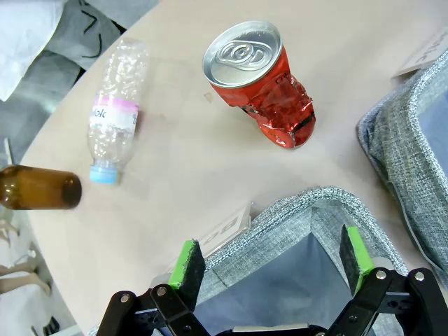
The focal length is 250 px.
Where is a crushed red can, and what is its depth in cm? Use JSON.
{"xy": [245, 63], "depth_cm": 13.6}
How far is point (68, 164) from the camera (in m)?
0.330
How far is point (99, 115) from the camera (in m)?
0.250
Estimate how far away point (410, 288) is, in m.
0.072
